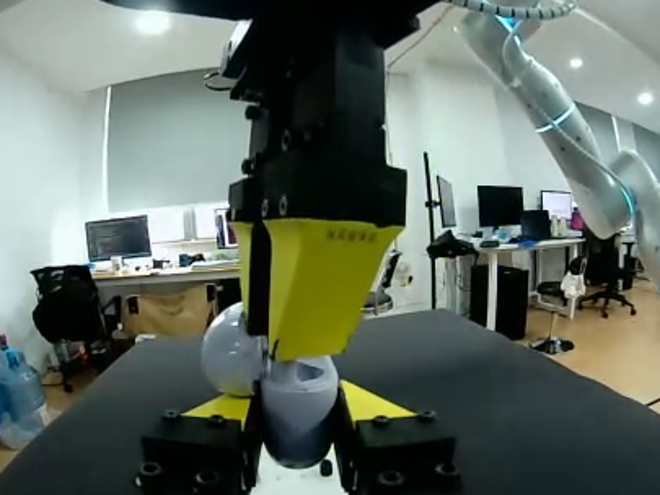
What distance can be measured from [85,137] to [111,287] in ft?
5.14

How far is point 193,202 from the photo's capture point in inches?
107.33

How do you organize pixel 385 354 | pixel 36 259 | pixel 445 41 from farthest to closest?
pixel 445 41
pixel 36 259
pixel 385 354

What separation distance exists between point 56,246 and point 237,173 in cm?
169.1

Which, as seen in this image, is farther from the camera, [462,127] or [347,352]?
[462,127]

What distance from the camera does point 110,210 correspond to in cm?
260.4

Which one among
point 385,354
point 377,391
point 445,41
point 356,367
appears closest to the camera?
point 377,391

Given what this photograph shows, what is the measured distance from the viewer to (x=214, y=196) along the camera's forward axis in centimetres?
275.4

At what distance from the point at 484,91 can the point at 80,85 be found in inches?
158.25

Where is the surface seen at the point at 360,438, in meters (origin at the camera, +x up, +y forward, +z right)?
(-0.046, 0.074, 0.008)

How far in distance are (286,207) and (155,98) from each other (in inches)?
129.73

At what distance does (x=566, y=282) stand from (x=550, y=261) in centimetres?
147.1

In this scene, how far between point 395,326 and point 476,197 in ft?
9.31

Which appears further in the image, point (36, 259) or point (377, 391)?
point (36, 259)

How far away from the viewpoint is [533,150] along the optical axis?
3.28 m

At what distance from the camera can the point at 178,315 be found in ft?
5.12

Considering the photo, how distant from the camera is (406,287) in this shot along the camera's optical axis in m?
3.07

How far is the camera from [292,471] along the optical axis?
0.796 feet

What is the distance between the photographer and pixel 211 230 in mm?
2764

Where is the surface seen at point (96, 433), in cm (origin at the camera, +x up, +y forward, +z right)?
(-21.1, 27.7, -25.7)

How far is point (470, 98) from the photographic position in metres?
3.07

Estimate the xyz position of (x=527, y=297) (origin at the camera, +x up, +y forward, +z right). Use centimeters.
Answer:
(-36.2, 227.5, 150.1)

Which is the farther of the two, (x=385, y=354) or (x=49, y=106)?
(x=49, y=106)
